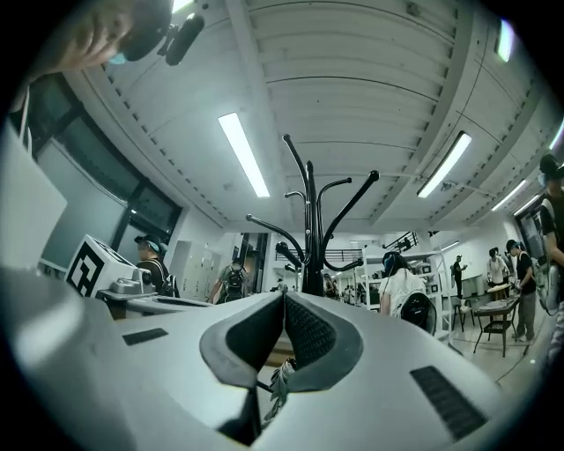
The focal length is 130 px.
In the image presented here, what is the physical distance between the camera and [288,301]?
0.327ft

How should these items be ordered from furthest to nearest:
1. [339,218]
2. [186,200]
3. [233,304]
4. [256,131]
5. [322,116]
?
[186,200]
[256,131]
[322,116]
[339,218]
[233,304]

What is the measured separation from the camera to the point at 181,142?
1.425 metres

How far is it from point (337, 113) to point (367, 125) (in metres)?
0.382

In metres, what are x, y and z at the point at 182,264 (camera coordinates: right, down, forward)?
(-1.640, 0.627, 1.823)

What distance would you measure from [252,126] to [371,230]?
3.102 m

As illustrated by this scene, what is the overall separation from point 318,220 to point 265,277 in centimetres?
412.9

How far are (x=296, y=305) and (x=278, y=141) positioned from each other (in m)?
1.719

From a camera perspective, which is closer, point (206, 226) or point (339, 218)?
point (339, 218)

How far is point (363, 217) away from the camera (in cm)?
281.3

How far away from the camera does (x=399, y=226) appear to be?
263.0 centimetres

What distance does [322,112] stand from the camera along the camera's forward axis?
110.7 cm

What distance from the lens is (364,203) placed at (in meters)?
2.363

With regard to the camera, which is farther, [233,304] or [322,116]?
[322,116]

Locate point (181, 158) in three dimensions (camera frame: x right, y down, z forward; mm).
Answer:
(-1627, -1079, 1695)

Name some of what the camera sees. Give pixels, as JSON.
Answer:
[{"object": "frayed grey strip", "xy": [277, 384]}]

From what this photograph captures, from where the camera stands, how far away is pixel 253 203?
2.710m

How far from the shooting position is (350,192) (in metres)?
2.163
